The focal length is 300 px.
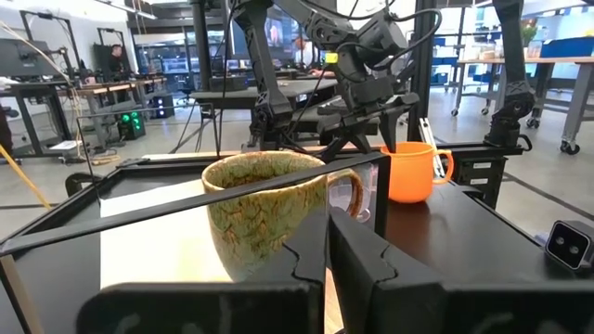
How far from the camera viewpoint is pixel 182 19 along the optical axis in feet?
15.736

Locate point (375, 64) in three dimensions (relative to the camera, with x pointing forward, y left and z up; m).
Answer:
(0.513, -0.130, 0.180)

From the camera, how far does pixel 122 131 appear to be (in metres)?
4.091

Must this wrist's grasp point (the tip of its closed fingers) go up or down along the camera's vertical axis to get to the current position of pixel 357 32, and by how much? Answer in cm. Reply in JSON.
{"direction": "up", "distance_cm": 24.9}

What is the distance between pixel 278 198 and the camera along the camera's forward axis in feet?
0.678

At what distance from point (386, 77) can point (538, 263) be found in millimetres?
325

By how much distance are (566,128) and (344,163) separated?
433.7 centimetres

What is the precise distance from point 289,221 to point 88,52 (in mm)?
5274

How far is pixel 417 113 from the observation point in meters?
0.711

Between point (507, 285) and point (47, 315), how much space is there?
0.425m

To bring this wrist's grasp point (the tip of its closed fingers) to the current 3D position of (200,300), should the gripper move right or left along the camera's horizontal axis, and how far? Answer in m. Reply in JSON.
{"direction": "left", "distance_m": 0.022}

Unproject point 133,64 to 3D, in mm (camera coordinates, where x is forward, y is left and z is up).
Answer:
(4697, 2621, 1658)

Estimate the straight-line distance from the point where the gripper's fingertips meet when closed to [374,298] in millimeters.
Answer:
50

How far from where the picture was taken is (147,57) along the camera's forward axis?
4.765m

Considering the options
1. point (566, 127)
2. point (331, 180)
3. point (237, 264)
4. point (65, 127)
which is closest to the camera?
point (237, 264)

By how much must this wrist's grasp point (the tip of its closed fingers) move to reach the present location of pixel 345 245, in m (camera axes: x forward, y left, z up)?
(-0.029, -0.002, -0.001)

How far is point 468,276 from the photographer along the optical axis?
1.126 feet

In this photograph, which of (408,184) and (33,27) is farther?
(33,27)

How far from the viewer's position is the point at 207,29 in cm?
114.6

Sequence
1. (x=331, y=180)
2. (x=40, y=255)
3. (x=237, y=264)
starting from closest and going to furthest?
1. (x=237, y=264)
2. (x=331, y=180)
3. (x=40, y=255)

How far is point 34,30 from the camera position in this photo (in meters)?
3.621

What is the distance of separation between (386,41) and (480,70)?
16.572 ft

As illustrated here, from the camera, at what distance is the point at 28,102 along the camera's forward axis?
364.0 cm

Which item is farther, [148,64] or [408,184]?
[148,64]

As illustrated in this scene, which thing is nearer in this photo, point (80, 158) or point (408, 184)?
point (408, 184)

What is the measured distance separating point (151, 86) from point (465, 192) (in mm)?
5313

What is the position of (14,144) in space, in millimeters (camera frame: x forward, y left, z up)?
(3664, 3514, 312)
